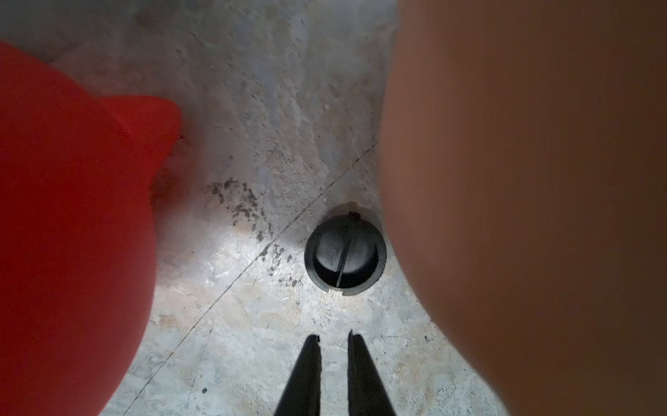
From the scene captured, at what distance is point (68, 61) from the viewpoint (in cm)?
9.6

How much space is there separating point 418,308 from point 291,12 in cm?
13.5

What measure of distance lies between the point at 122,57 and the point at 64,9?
22mm

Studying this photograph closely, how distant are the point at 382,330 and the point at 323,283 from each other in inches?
1.75

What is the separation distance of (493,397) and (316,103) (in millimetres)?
180

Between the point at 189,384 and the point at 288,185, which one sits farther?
the point at 189,384

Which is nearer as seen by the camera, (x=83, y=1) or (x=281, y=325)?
(x=83, y=1)

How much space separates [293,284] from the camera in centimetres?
13.1

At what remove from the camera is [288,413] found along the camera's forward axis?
0.217 ft

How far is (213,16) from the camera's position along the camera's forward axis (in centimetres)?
9.5

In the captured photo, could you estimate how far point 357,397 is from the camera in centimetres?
7.2

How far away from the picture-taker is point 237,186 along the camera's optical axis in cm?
11.5

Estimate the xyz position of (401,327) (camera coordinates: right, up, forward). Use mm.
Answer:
(35, -56, 143)

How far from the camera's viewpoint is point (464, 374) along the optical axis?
157mm

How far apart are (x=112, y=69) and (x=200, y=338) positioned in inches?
4.56

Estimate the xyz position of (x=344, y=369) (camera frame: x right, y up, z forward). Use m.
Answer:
(0.006, -0.079, 0.149)

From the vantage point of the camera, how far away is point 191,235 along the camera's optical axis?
12.0 centimetres

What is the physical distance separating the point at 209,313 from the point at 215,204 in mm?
52

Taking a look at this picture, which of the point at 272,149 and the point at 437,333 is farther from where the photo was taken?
the point at 437,333

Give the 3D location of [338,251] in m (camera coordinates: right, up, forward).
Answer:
(0.003, -0.018, 0.125)

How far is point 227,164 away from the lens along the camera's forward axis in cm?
11.2
